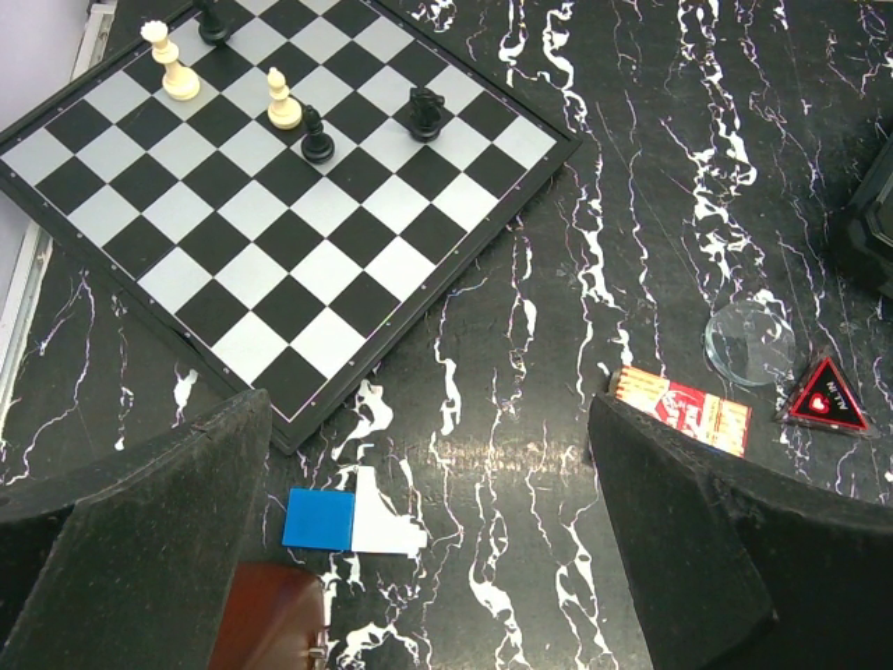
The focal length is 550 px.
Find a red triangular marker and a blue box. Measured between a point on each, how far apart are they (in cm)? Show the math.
Red triangular marker: at (823, 401), depth ≈ 38.2 cm
Blue box: at (317, 515), depth ≈ 31.4 cm
Gap in the image plane ≈ 34.8 cm
Depth gap = 38.2 - 31.4 = 6.8 cm
Total distance = √(gap in the image plane² + depth gap²) = √(34.8² + 6.8²) = 35.5 cm
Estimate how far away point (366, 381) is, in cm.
37.3
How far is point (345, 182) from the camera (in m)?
0.394
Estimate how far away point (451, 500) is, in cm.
35.3
